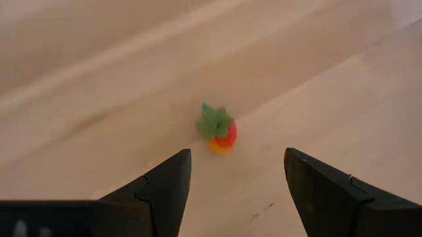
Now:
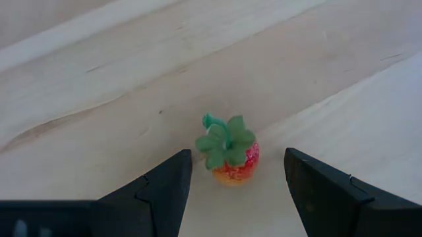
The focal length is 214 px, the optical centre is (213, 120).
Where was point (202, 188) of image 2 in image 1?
[200, 152]
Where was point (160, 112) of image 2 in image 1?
[171, 103]
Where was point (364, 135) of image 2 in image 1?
[308, 114]
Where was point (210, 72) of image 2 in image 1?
[203, 76]
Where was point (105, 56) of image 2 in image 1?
[132, 66]
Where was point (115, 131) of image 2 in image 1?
[140, 116]
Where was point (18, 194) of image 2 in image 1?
[76, 161]
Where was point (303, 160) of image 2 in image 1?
on the gripper
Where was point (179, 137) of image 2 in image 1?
[184, 119]
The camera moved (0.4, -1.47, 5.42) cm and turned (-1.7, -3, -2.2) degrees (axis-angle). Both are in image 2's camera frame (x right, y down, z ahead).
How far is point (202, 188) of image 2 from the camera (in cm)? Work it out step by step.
Match in image 1: (200, 152)
Lens distortion: small
Corrected for the turn = (200, 152) rotated by (1.7, 3, 2.2) degrees = (210, 145)
Shift in y = 145 - 188 = -43 px
Pixels from centre = 145 - 120 = 25 px
Depth = (focal length × move down - pixels from centre × move ahead) / shift = (214 × (-1.47) - 25 × 5.42) / (-43) = (-314.58 - 135.5) / (-43) = -450.08 / (-43) = 10.5 cm
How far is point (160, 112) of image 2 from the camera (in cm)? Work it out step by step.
Match in image 1: (171, 103)
Lens distortion: small
Corrected for the turn = (171, 103) rotated by (1.7, 3, 2.2) degrees = (183, 95)
Shift in x = 183 - 160 = 23 px
Pixels from centre = 183 - 213 = -30 px
Depth = (focal length × move right - pixels from centre × move ahead) / shift = (214 × 0.4 - (-30) × 5.42) / 23 = (85.6 - (-162.6)) / 23 = 248.2 / 23 = 10.8 cm
